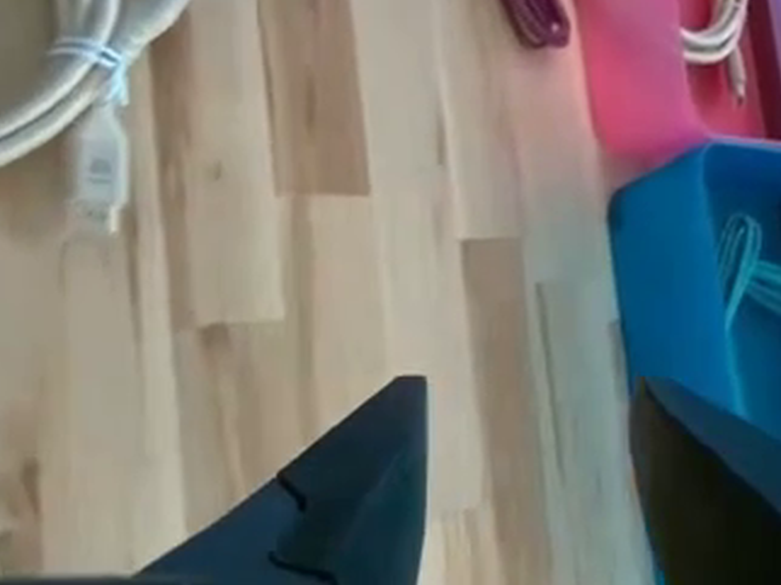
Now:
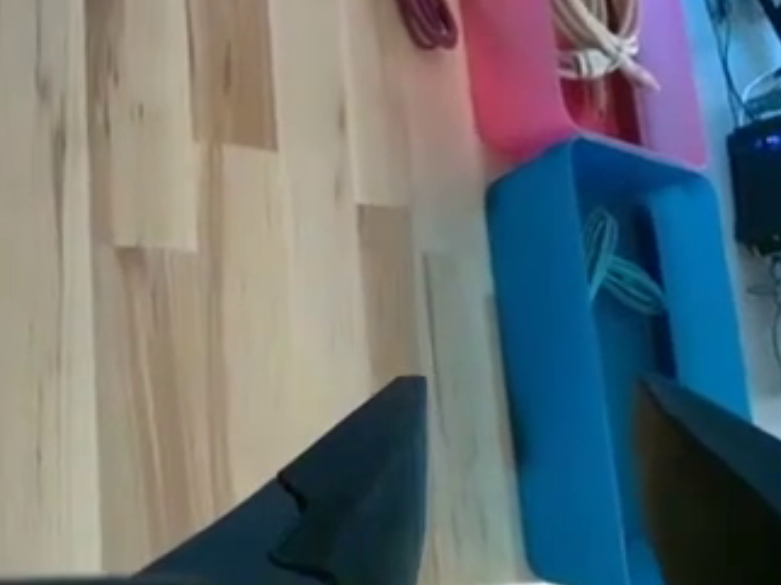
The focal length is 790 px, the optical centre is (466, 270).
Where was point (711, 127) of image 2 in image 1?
out of view
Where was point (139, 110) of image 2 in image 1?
[215, 172]
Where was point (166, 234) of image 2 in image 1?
[250, 305]
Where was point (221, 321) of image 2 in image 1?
[314, 393]
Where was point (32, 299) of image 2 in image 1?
[112, 398]
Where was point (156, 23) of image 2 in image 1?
[229, 71]
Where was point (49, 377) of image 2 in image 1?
[134, 478]
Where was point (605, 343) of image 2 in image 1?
[747, 358]
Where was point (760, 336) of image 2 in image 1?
out of view
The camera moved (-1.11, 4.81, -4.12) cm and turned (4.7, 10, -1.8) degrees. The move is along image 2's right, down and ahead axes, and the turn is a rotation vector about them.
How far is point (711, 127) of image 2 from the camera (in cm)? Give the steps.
Match in image 1: out of view, so can't triangulate
Estimated depth ≈ 294.8 cm
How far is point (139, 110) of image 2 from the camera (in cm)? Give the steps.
Match in image 1: (215, 172)
Lens distortion: small
Corrected for the turn = (215, 172) rotated by (-4.7, -10, 1.8) degrees = (58, 222)
Parallax in y = 222 − 110 = 112 px
Pixels from centre = 222 − 270 = -48 px
Depth = (focal length × move down − pixels from centre × move ahead) / parallax = (790 × 4.81 − (-48) × (-4.12)) / 112 = (3799.9 − 197.76) / 112 = 3602.14 / 112 = 32.2 cm
